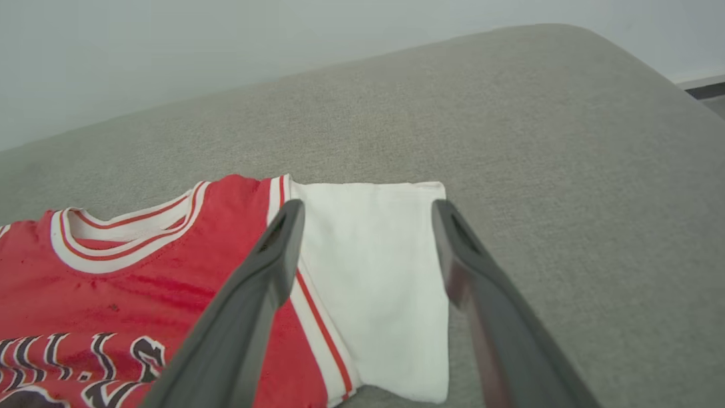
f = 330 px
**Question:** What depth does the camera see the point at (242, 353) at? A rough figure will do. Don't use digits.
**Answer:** Sixty-three millimetres.

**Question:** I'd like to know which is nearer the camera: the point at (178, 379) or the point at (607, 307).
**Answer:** The point at (178, 379).

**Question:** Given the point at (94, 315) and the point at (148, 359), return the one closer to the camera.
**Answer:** The point at (148, 359).

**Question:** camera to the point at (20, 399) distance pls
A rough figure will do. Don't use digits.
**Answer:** One hundred sixty-two millimetres.

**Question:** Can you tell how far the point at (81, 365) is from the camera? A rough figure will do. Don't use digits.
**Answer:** One hundred eighty-five millimetres.

